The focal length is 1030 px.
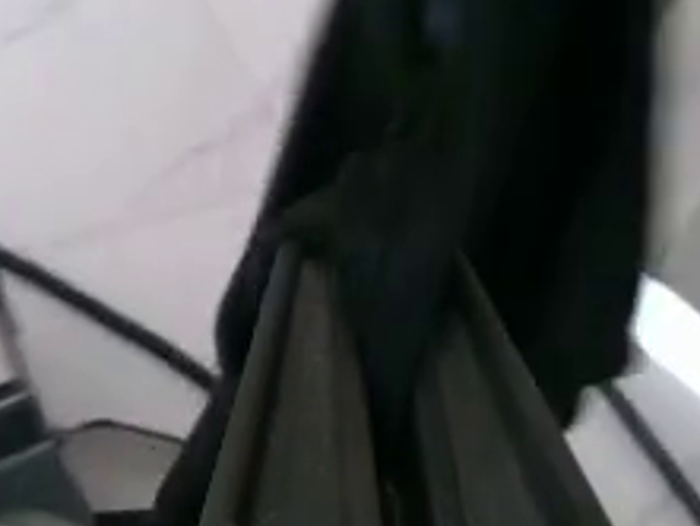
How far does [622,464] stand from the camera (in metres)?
1.197

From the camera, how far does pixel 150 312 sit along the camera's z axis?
3.881 ft

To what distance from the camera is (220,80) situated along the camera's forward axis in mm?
1414

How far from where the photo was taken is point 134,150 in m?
1.317

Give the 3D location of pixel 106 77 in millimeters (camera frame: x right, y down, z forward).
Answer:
(-335, -254, 1376)

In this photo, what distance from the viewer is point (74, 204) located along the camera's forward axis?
124.2 cm

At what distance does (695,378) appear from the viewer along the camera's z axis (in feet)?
4.197

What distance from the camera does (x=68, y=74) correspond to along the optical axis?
53.56 inches

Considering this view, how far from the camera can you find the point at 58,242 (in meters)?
1.207

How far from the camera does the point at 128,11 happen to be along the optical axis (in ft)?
4.764
